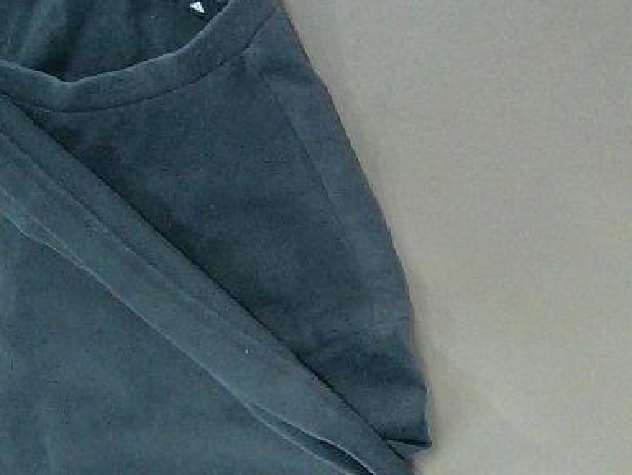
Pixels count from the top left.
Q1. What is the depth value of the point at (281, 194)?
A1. The depth of the point at (281, 194) is 31.3 centimetres.

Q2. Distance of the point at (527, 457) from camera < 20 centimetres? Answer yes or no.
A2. no

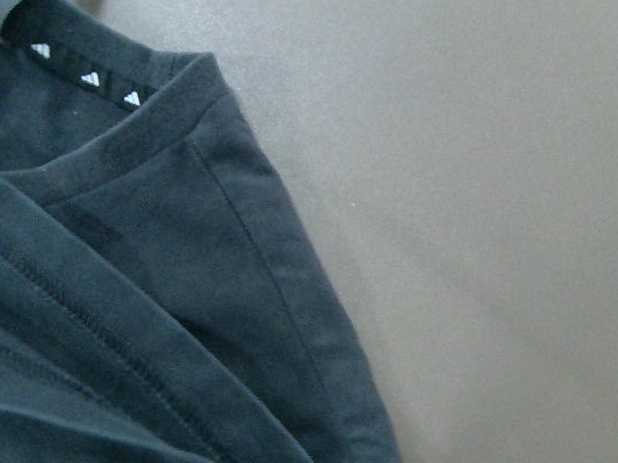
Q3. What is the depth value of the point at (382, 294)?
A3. The depth of the point at (382, 294) is 16.7 centimetres.

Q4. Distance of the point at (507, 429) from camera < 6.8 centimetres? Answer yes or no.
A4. no

